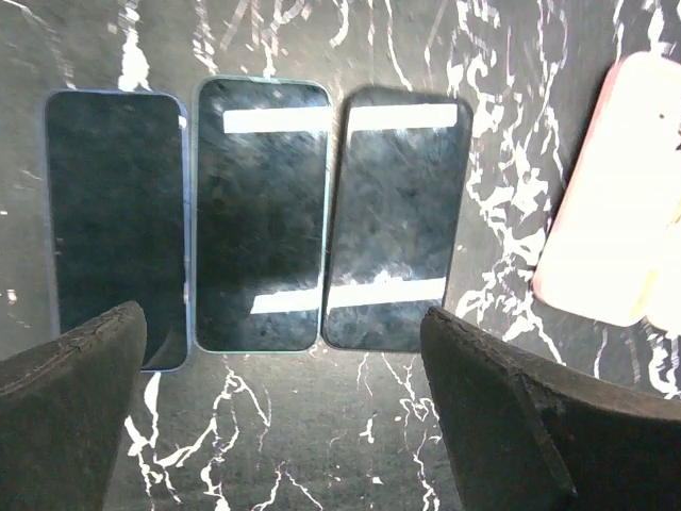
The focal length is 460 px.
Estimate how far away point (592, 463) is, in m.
0.066
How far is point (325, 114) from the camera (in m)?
0.245
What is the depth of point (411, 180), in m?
0.261
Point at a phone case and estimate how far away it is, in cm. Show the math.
Pixel: (662, 101)
Opposite edges: (578, 314), (677, 64)
Size in pixels = √((677 - 578)² + (314 - 64)²) = 269 px
Real size ≈ 15.7 cm
Distance from the camera = focal length · real size / size in pixels = 460 · 15.7 / 269 = 26.8 cm
